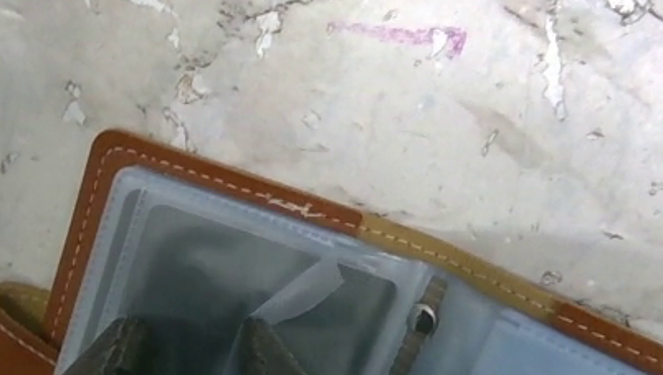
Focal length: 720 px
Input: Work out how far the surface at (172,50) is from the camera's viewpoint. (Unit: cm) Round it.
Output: 14 centimeters.
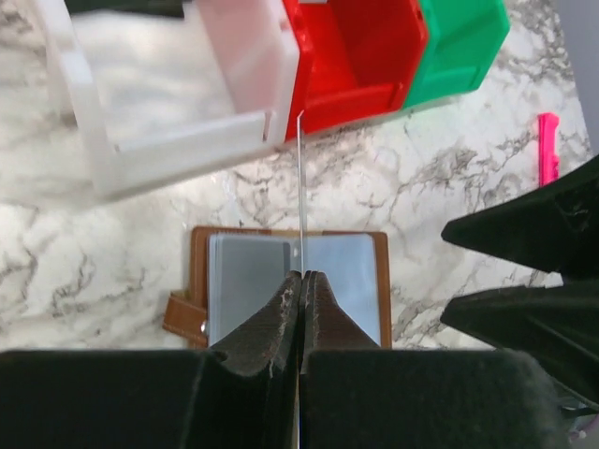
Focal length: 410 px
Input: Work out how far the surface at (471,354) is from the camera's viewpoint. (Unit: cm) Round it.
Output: 3 centimeters.
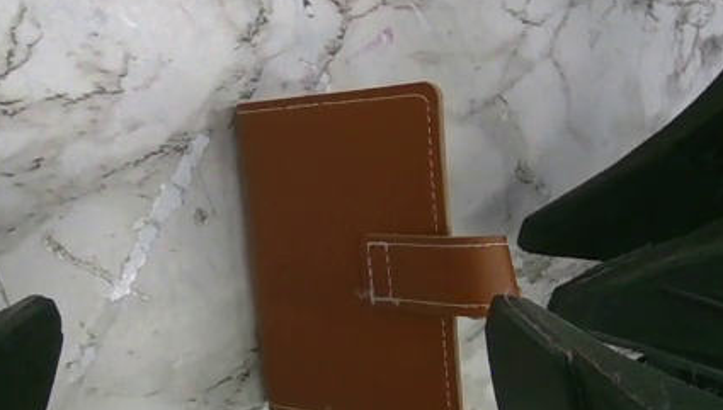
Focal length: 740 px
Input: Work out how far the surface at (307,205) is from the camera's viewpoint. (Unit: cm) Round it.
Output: 22 centimeters.
